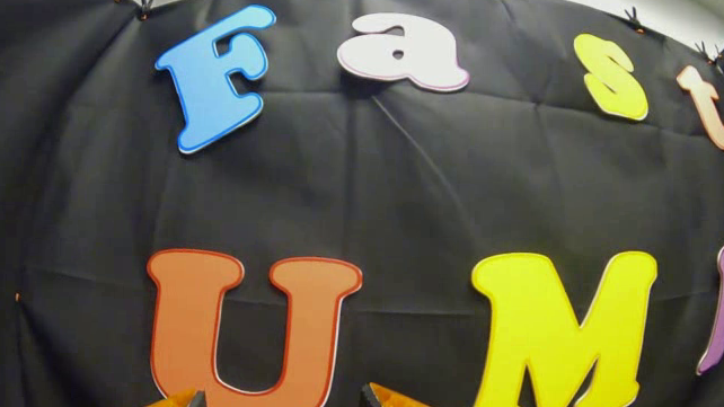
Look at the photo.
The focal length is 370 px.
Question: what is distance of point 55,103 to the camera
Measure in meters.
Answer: Roughly 0.486 m from the viewpoint.

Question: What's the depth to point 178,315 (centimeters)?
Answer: Depth: 41.0 cm.

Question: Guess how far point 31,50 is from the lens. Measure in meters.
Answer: Looks like 0.413 m.

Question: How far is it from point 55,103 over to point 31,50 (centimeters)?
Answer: I get 15.3 cm.

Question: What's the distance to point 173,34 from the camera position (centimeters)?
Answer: 64.6 cm, roughly.

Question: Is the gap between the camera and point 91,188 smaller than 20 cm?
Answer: No

